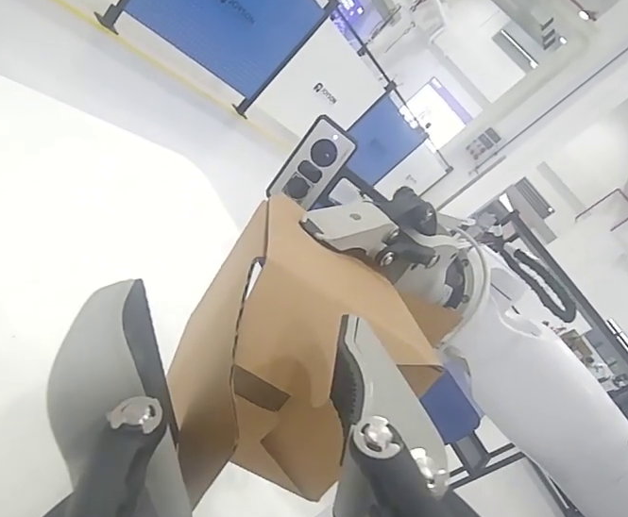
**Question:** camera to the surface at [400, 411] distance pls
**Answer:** 10.0 cm

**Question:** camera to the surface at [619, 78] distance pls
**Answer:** 545.9 cm

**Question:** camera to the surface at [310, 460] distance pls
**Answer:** 15.8 cm

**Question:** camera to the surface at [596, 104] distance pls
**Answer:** 560.0 cm

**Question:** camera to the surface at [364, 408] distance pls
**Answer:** 9.8 cm

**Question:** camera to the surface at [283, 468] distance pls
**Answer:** 16.0 cm

